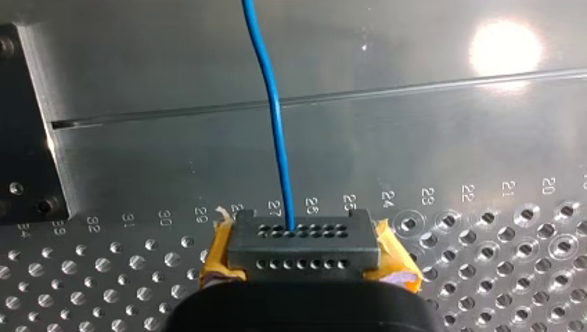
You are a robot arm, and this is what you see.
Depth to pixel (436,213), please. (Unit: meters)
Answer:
Roughly 0.220 meters.
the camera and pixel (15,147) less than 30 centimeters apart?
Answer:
Yes.
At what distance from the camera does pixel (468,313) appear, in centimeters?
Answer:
Roughly 23.6 centimeters.
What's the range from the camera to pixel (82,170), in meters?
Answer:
Roughly 0.221 meters.
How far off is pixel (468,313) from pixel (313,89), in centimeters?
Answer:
Roughly 15.2 centimeters.
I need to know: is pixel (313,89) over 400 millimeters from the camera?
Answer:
No.
